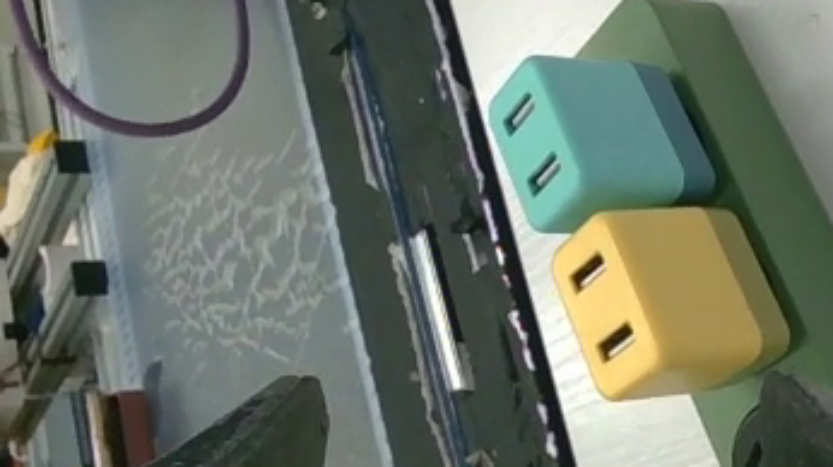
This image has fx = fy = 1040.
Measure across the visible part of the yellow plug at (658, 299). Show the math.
Actual span ~ 4.7 cm
Edges: (576, 332), (756, 262)
Apparent span = sqrt((756 - 576)**2 + (332 - 262)**2) = 193 px
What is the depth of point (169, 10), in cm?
67.7
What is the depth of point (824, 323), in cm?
25.1
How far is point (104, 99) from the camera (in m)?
0.80
